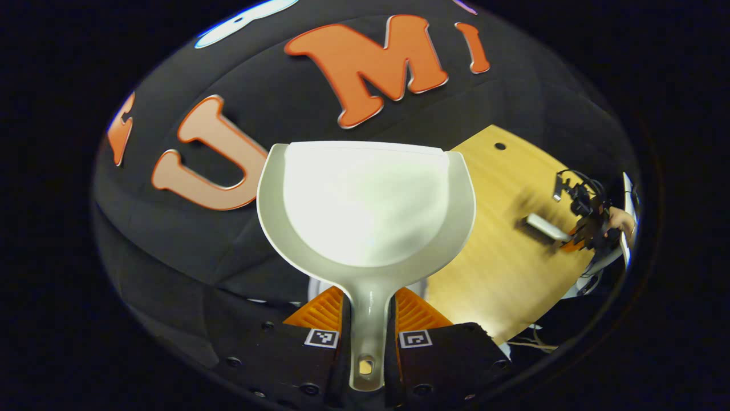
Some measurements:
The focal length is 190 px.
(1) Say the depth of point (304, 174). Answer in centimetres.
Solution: 16.5 centimetres.
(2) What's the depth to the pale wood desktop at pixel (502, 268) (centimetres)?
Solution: 37.2 centimetres.
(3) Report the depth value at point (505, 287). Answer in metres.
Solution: 0.334 metres.
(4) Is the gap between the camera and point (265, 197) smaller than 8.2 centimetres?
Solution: No.
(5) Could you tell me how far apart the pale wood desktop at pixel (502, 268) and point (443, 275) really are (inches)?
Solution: 7.1 inches.
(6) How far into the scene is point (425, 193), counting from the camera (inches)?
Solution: 6.5 inches.
